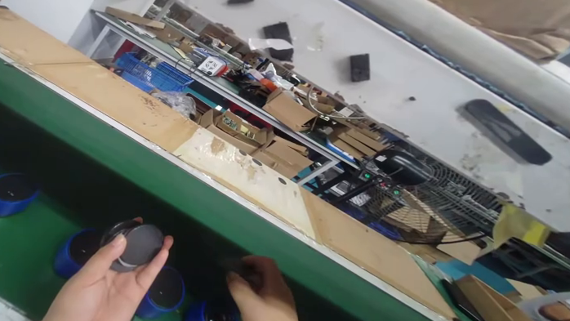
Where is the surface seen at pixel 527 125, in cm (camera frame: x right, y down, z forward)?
(9.5, -2.3, 13.9)

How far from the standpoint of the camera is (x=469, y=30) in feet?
0.364

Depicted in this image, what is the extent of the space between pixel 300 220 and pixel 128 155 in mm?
553

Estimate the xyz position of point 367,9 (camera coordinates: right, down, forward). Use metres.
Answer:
(0.034, -0.080, 0.102)

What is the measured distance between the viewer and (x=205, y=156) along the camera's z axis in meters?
0.746

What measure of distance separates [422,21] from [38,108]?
64.3 cm

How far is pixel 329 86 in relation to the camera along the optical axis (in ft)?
0.400

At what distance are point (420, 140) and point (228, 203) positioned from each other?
57.4 centimetres

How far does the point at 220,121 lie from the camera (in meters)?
1.940

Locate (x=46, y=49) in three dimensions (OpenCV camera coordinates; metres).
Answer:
(-0.724, -0.435, 0.544)

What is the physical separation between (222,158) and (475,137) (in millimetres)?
727

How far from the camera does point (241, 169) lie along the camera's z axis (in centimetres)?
85.1

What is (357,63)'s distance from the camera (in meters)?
0.115

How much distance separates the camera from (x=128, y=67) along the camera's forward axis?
195.9 cm

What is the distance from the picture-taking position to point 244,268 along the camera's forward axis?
0.451 m

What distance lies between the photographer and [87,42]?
60.83 inches
